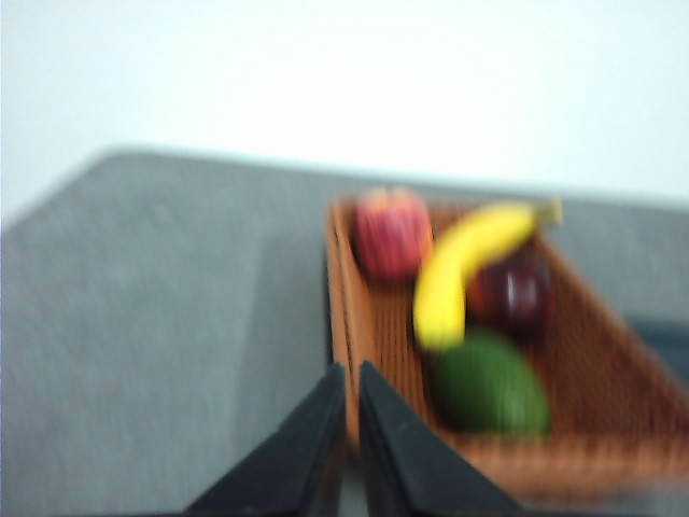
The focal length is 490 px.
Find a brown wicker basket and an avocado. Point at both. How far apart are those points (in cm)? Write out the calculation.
Brown wicker basket: at (355, 323), depth ≈ 31.2 cm
Avocado: at (490, 385), depth ≈ 29.1 cm
Offset in the image plane ≈ 8.7 cm
Depth offset = 31.2 - 29.1 = 2.1 cm
Straight-line distance = √(offset in the image plane² + depth offset²) = √(8.7² + 2.1²) = 8.9 cm
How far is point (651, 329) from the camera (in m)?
0.451
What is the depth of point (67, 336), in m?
0.350
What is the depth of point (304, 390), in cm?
33.1
